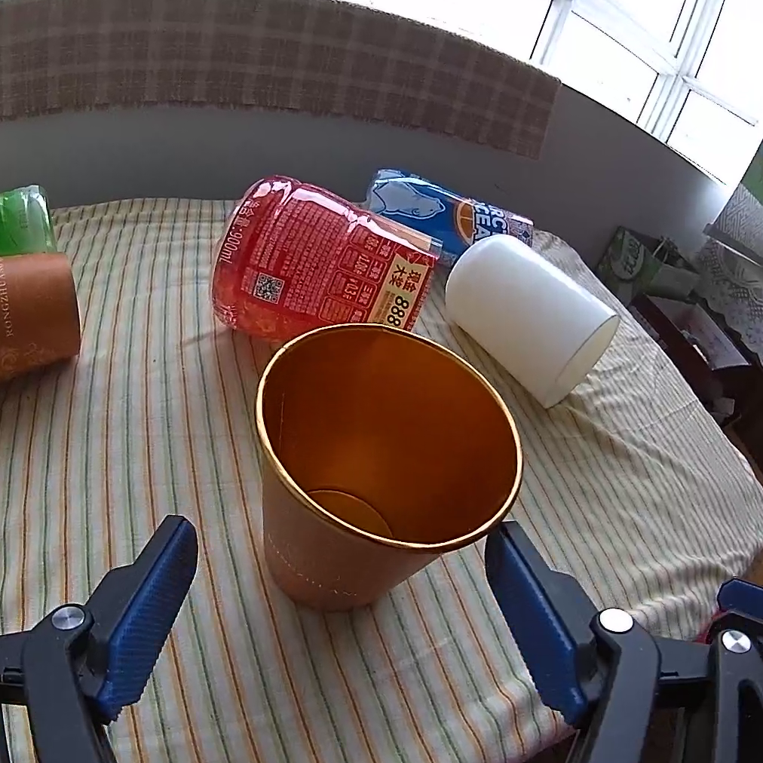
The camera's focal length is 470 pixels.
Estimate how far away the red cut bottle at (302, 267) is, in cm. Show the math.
Real size ~ 9.1 cm
Edge pixels: (222, 239), (420, 309)
Apparent size = sqrt((420 - 222)**2 + (309 - 239)**2) = 210 px
Depth = focal length * real size / apparent size = 470 * 9.1 / 210 = 20.4 cm
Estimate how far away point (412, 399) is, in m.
0.149
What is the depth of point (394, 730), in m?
0.132
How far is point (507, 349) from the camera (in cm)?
25.3
